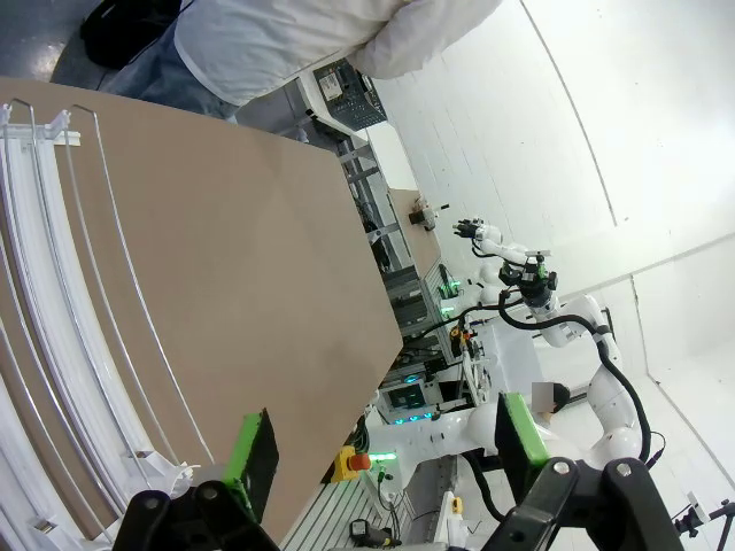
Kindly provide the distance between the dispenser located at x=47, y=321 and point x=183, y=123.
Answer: They're about 14.3 inches apart.
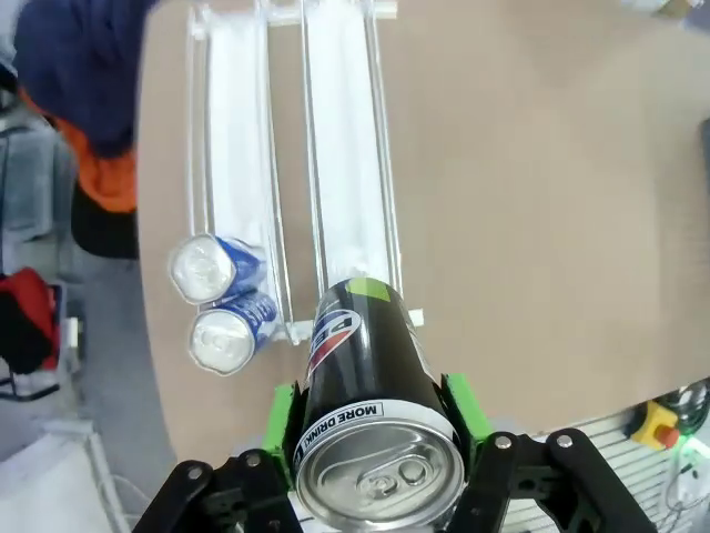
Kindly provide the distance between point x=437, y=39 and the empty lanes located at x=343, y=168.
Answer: They're about 7.9 inches apart.
